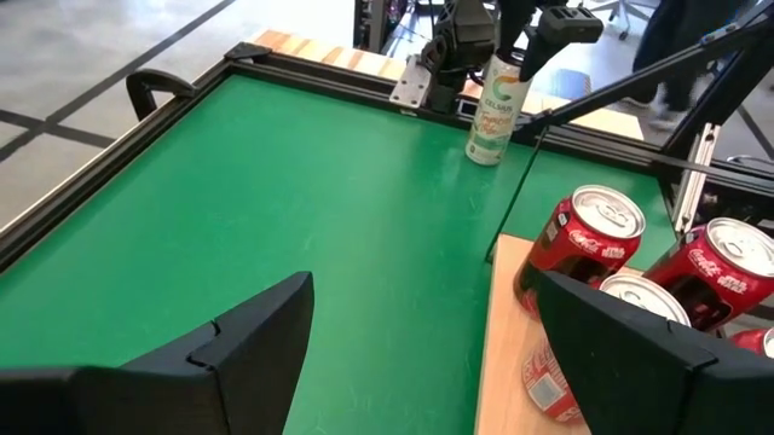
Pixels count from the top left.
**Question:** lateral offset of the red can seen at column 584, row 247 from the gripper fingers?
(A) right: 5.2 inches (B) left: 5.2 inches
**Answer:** A

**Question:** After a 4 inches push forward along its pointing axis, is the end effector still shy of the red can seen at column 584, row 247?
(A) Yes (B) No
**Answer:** A

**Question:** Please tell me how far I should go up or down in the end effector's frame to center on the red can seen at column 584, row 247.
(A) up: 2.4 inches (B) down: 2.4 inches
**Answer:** B

